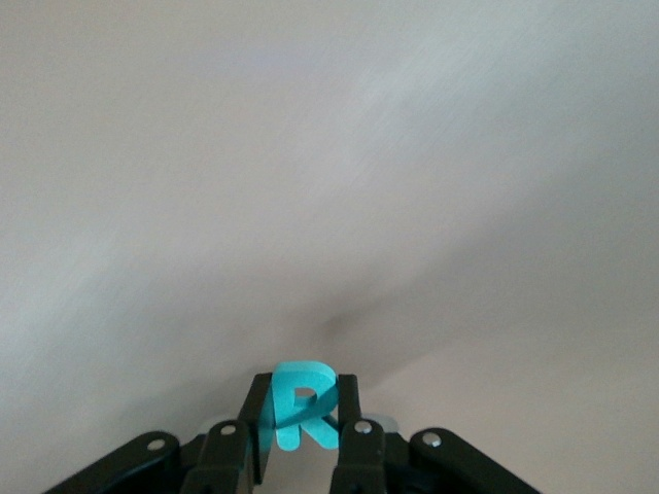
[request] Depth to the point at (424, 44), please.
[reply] 18.0 centimeters
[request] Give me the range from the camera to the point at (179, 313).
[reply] 18.6 centimeters
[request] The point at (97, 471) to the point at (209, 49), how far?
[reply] 16.4 centimeters
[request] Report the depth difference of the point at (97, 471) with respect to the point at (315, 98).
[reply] -8.3 centimeters
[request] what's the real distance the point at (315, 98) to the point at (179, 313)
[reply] 11.8 centimeters
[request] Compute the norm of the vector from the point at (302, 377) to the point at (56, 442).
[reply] 13.9 centimeters
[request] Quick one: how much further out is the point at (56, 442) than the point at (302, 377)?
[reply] 4.8 centimeters
